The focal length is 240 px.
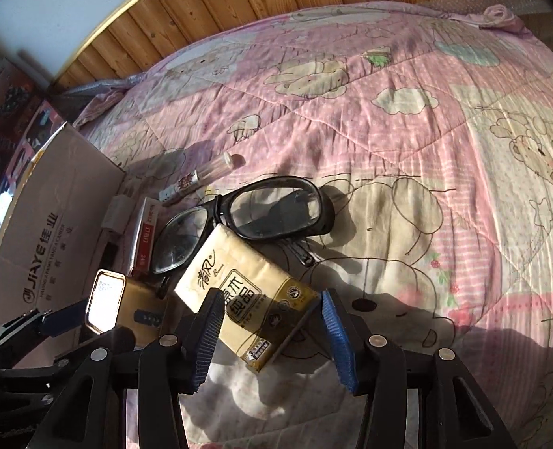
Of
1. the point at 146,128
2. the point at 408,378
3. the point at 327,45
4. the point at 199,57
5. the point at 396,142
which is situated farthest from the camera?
the point at 199,57

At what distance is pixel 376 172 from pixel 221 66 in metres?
0.34

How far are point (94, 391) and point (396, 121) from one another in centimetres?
24.6

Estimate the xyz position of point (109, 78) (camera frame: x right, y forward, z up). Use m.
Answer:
(-0.511, 0.519, 0.458)

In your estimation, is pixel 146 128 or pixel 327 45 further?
pixel 146 128

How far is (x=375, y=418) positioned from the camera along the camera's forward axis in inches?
1.67

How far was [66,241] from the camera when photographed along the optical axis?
0.20 m

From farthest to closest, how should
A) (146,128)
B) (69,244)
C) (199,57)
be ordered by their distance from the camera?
(199,57) > (146,128) > (69,244)

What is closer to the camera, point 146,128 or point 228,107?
point 228,107

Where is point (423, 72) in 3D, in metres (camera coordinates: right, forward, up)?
(0.163, 0.194, 0.169)

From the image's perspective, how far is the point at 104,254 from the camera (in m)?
0.21

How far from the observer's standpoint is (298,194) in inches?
6.90

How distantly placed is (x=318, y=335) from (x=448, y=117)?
8.16 inches

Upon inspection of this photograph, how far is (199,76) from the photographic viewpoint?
355 millimetres

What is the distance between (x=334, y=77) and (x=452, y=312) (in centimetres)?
24.8

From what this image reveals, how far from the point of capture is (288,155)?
195mm

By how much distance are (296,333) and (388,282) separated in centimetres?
6.2

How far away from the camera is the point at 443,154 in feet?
0.49

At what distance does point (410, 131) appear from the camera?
0.17 meters

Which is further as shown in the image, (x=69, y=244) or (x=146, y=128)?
(x=146, y=128)

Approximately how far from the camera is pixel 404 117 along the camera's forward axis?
0.17 meters

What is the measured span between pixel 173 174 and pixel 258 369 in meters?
0.21

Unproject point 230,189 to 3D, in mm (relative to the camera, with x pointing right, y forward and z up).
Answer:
(-38, 200, 29)
